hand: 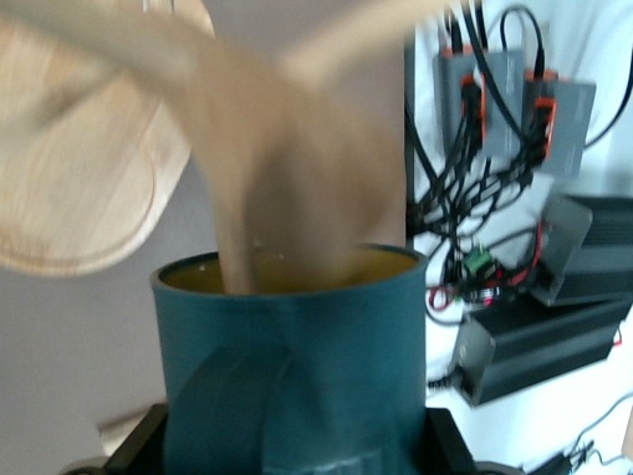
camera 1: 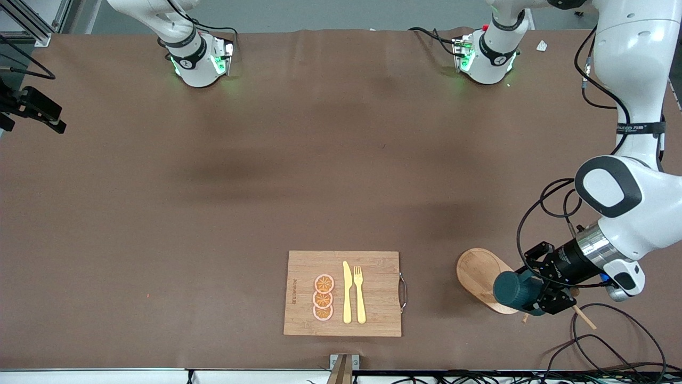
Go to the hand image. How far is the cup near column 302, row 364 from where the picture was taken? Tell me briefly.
The cup near column 302, row 364 sits about 101 millimeters away.
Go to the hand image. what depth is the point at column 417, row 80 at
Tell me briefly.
It's about 405 millimeters away.
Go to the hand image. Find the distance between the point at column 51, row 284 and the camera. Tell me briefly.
Roughly 354 millimeters from the viewpoint.
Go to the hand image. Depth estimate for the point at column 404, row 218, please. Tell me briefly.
It's roughly 462 millimeters from the lens.
